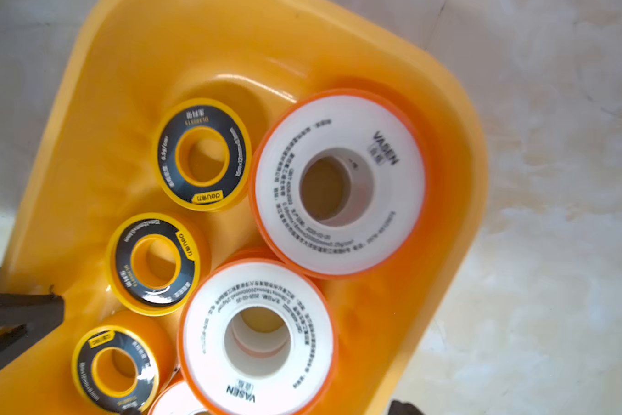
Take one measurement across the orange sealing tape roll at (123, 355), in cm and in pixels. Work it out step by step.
Actual size: about 5.2 cm
Edge pixels: (85, 335), (160, 388)
Apparent size = sqrt((160 - 85)^2 + (388 - 335)^2) = 92 px
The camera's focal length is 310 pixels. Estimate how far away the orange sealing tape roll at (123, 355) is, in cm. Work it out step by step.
Distance = focal length * actual size / apparent size = 310 * 5.2 / 92 = 17.5 cm
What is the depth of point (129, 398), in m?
0.183
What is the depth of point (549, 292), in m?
0.176
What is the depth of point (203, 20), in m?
0.142
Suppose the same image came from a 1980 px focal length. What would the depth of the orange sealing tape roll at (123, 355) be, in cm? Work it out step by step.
Distance = focal length * actual size / apparent size = 1980 * 5.2 / 92 = 111.9 cm
